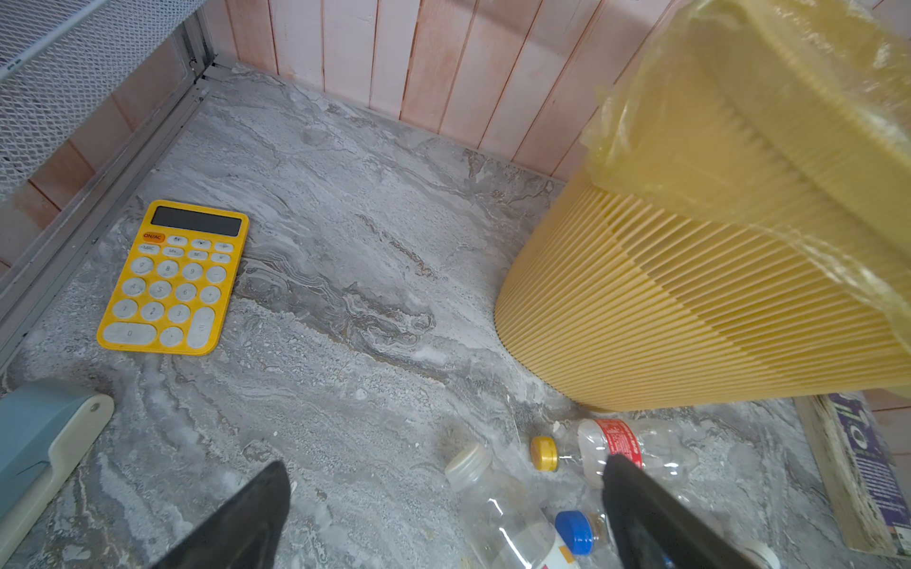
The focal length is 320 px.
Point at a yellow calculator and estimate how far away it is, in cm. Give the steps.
Location: (166, 311)
Edges: (153, 352), (192, 205)
Size in pixels = √((192 - 153)² + (352 - 205)²) = 152 px
Real size ≈ 13.9 cm
Distance from the camera = focal length · real size / size in pixels = 320 · 13.9 / 152 = 29.3 cm
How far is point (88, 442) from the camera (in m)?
0.234
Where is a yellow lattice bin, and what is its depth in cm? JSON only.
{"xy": [710, 275], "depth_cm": 17.7}
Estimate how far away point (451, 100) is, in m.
0.485
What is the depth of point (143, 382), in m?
0.265
